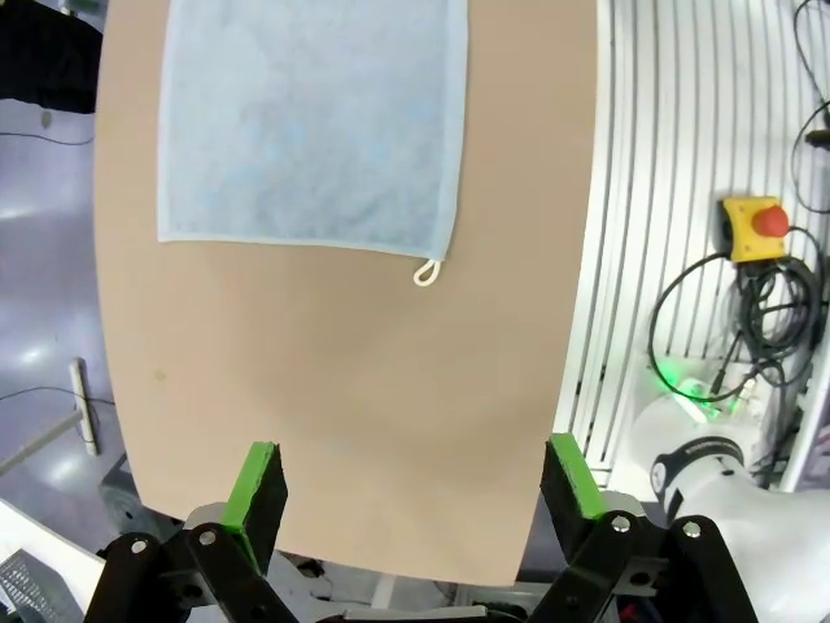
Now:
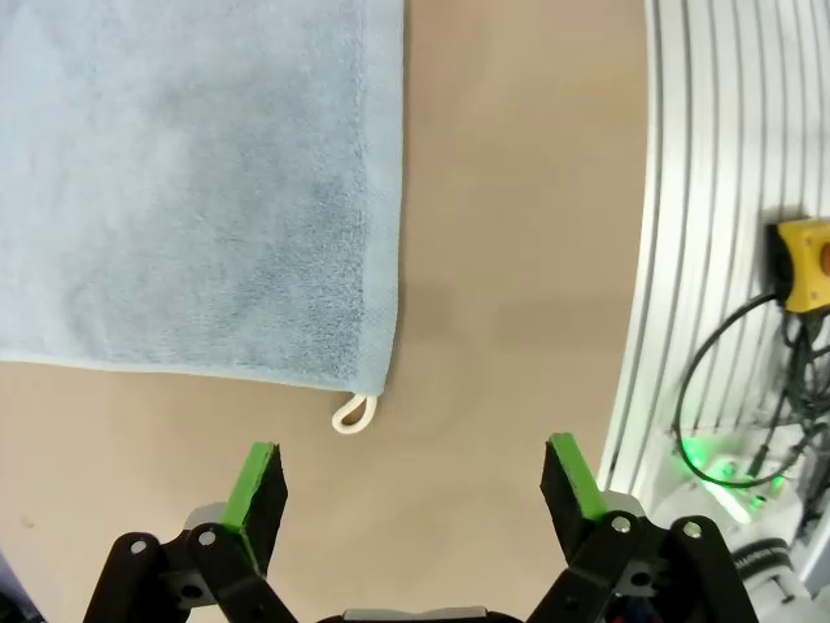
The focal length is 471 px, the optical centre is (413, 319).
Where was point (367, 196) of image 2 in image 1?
[444, 153]
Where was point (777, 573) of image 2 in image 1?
[722, 456]
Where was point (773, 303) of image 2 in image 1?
[725, 259]
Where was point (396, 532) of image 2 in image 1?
[443, 360]
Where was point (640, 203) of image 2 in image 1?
[587, 163]
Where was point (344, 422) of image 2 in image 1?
[420, 278]
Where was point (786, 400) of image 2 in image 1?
[741, 338]
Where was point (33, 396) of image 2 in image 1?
[209, 265]
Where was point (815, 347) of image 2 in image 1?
[767, 301]
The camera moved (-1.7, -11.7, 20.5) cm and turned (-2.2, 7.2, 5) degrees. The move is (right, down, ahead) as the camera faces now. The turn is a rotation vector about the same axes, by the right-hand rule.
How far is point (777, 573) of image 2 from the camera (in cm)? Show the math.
Match in image 1: (722, 456)
Lens distortion: too large to triangulate
Depth ≈ 29.0 cm
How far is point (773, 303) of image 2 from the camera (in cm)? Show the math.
Match in image 1: (725, 259)
Lens distortion: too large to triangulate
Depth ≈ 37.7 cm
